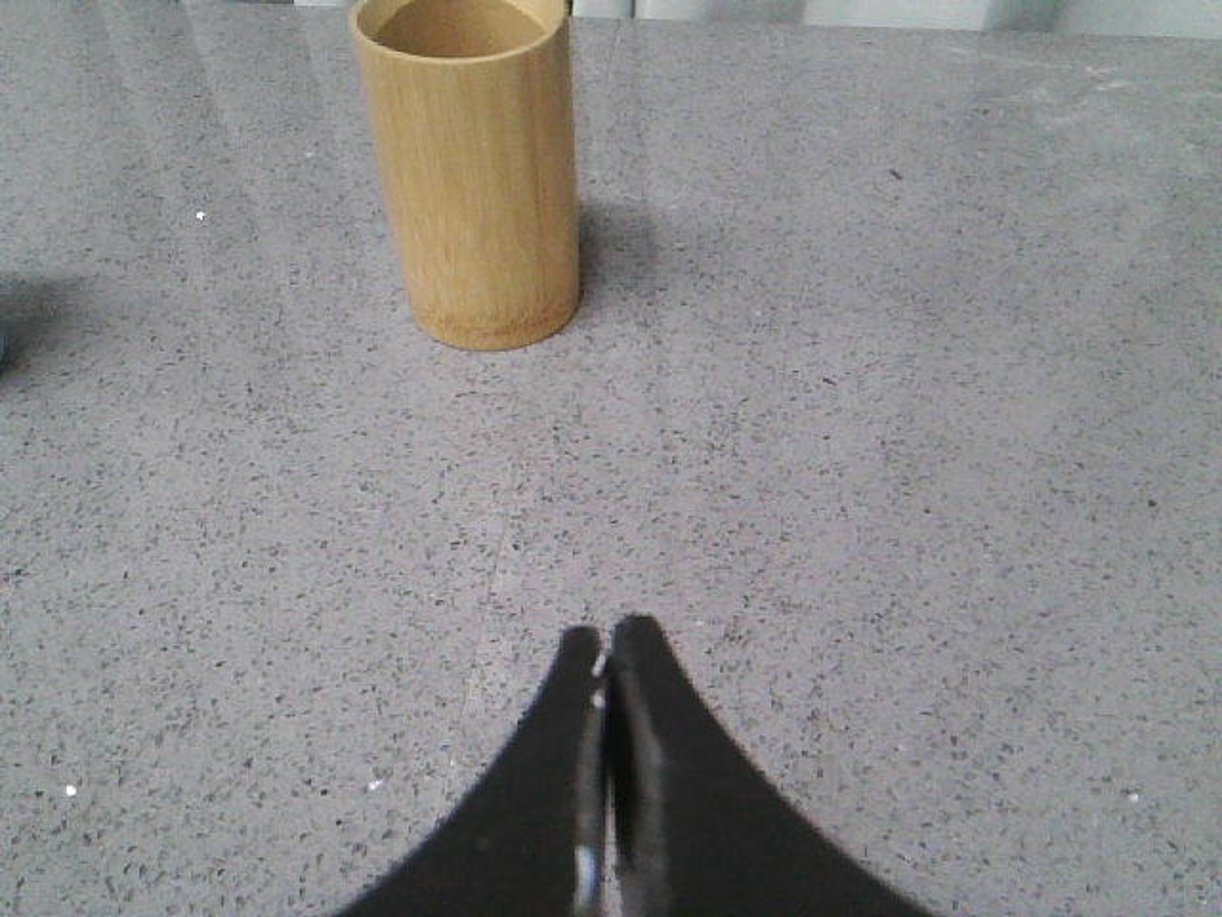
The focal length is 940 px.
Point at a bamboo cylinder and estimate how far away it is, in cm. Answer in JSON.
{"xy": [468, 81], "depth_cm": 32.2}
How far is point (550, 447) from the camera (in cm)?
37.0
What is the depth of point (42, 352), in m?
0.411
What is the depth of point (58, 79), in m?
0.589
